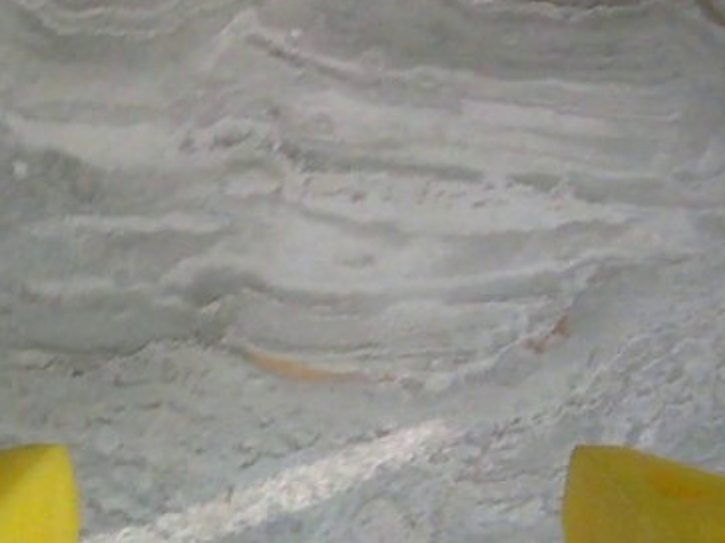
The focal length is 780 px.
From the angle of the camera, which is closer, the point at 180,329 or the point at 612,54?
the point at 180,329

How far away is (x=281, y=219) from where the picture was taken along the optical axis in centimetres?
14.1

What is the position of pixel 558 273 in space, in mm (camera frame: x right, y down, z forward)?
(42, 0, 173)

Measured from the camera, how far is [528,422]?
0.570 ft

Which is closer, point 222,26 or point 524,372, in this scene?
point 222,26

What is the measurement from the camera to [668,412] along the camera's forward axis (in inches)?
7.63

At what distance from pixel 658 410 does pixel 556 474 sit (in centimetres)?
3.2

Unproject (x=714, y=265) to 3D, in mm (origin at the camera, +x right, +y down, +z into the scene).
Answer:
(85, -2, 196)

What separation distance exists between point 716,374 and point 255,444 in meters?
0.120

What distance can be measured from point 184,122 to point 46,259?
3.2 centimetres

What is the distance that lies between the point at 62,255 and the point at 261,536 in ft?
0.208

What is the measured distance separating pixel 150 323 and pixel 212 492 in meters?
0.033

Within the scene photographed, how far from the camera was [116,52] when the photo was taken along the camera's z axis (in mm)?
124

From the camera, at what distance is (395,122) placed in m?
0.150

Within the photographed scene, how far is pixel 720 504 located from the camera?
79mm

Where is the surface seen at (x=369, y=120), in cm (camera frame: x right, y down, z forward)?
(0.1, -2.9, 14.8)

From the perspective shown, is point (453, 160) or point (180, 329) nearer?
point (180, 329)

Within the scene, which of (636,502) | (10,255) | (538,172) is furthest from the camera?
(538,172)

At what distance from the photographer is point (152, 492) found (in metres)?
0.136

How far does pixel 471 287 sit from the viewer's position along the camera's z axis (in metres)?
0.163

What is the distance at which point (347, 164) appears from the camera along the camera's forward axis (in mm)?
146

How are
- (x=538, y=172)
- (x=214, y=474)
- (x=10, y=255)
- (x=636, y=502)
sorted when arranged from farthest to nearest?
(x=538, y=172) > (x=214, y=474) > (x=10, y=255) > (x=636, y=502)
